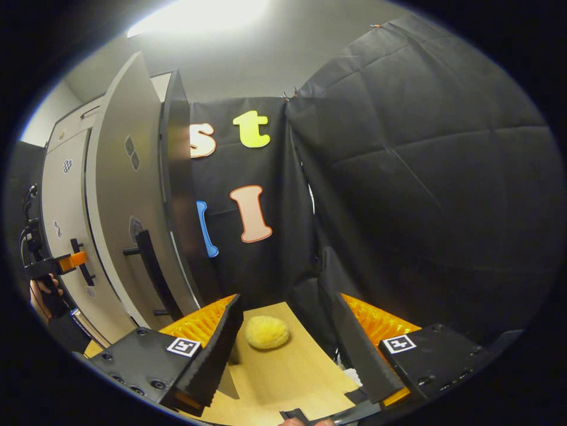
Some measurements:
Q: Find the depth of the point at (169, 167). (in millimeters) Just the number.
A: 352
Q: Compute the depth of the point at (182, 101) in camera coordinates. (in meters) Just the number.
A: 0.466
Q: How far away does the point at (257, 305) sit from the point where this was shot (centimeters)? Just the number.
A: 98.1
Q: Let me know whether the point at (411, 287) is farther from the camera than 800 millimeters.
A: No.
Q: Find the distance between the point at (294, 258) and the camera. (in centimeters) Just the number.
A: 103.7
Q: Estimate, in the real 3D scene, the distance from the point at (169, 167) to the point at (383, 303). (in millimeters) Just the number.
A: 920
